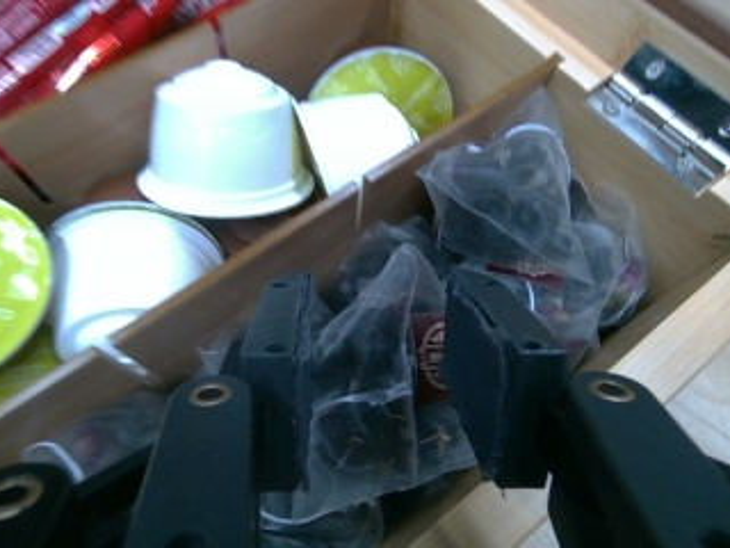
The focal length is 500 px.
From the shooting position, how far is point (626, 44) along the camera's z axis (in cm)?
13.8

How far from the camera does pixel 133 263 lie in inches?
4.94

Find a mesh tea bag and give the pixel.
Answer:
(379, 366)

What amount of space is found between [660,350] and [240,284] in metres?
0.09

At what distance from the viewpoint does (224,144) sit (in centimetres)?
13.0

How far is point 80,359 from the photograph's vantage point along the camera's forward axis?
99 millimetres

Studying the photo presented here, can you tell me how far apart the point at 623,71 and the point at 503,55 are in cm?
3.4

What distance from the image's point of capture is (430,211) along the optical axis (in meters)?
0.14

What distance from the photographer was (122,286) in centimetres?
12.2

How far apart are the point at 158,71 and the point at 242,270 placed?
0.07 metres

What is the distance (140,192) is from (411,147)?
8.3 centimetres

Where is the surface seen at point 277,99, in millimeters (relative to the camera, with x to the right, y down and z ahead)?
(-25, -49, 137)

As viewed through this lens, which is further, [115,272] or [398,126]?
[398,126]

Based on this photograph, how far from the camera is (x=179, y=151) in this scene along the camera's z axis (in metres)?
0.13

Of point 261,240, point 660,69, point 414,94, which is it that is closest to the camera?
point 261,240

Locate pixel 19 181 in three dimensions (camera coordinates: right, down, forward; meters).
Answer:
(-0.099, -0.027, 0.136)

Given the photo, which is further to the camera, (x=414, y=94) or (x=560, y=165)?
(x=414, y=94)

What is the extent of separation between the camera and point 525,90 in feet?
0.46
